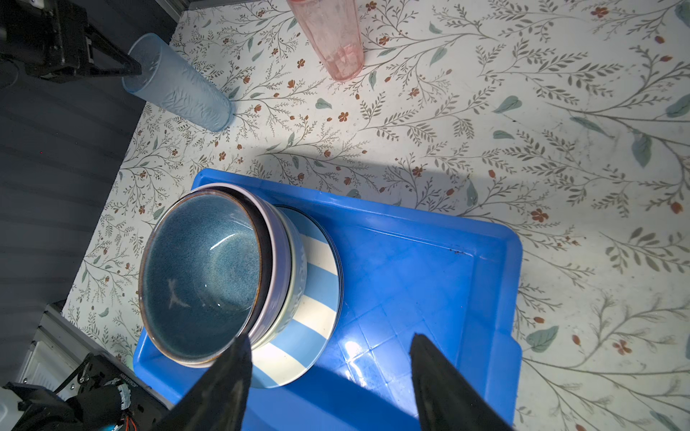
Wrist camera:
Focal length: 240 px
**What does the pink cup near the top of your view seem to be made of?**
It seems to be made of clear, pink-tinted plastic or glass.

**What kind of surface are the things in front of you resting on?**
A white, floral-patterned tabletop or tablecloth

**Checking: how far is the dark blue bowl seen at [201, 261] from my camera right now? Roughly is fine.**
28 cm

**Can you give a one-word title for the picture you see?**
Tableware

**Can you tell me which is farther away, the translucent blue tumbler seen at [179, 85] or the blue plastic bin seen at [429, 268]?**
the translucent blue tumbler

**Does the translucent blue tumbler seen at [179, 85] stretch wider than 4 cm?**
yes

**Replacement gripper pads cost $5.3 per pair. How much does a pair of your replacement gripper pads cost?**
A pair of replacement gripper pads costs $5.3.

